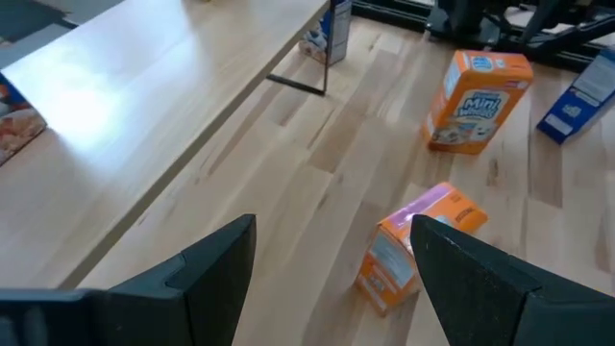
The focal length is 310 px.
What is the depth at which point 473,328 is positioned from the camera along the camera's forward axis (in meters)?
0.074

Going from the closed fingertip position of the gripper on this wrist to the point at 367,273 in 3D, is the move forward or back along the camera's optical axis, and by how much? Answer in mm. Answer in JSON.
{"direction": "forward", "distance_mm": 160}

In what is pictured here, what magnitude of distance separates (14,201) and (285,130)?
29.4cm

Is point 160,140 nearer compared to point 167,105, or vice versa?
point 160,140

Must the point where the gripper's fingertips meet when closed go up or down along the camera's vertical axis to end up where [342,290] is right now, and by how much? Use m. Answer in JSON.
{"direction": "down", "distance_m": 0.094}

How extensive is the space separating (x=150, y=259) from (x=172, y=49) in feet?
0.690

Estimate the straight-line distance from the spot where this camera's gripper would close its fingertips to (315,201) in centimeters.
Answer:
25.7

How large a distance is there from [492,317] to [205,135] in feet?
0.693

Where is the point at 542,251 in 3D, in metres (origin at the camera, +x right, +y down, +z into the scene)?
(0.254, 0.082, 0.336)

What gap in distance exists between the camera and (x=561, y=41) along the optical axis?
0.503 metres

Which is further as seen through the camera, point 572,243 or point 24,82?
point 572,243

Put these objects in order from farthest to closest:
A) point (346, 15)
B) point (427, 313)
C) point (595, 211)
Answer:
point (346, 15)
point (595, 211)
point (427, 313)

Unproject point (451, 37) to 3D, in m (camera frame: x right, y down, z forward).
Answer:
(0.252, -0.247, 0.549)

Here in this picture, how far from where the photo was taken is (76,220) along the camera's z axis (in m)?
0.183

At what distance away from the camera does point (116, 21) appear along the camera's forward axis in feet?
1.014

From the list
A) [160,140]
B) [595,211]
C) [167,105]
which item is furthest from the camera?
[595,211]

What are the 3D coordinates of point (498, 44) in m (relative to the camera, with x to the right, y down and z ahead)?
(0.330, -0.229, 0.539)

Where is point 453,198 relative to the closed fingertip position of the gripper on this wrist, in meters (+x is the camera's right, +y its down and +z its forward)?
(0.094, -0.003, 0.115)

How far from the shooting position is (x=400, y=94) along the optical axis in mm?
480

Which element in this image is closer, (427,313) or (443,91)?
(427,313)

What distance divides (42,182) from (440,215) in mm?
265

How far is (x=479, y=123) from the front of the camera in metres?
0.368

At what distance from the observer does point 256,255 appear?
326 mm

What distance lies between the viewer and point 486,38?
1.747 feet

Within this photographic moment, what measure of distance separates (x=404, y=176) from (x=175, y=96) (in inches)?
10.80

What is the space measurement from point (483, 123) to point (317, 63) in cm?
27.6

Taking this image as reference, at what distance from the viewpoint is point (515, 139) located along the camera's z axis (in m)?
0.430
